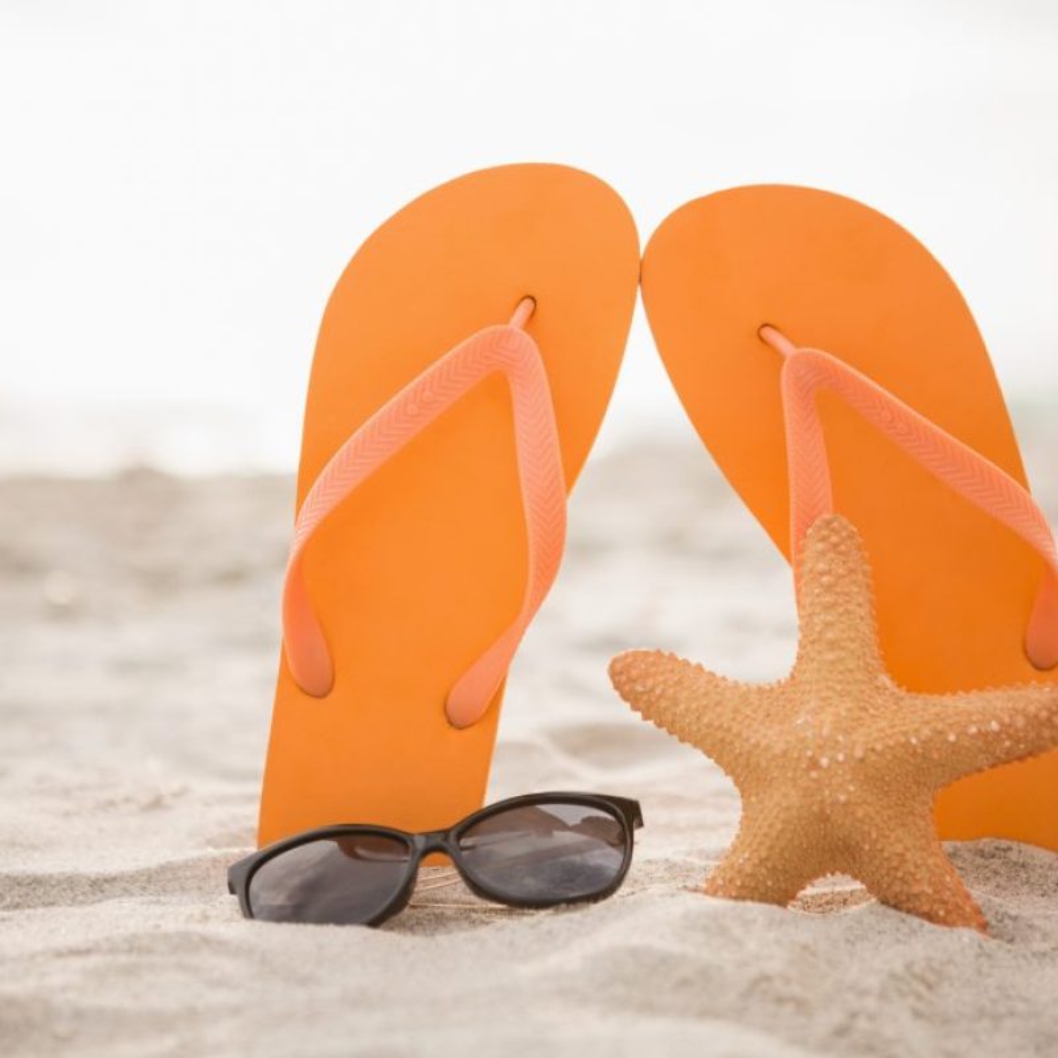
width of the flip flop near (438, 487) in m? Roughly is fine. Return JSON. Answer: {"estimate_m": 0.10}
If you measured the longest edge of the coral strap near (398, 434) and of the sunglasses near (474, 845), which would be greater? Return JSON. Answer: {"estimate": "coral strap"}
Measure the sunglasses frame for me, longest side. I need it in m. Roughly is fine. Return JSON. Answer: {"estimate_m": 0.13}
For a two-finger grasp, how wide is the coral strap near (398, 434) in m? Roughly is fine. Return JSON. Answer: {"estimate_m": 0.09}
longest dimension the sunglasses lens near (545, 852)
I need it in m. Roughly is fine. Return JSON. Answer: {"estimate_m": 0.05}
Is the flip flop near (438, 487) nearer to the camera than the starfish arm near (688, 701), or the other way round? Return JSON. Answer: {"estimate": "starfish arm"}
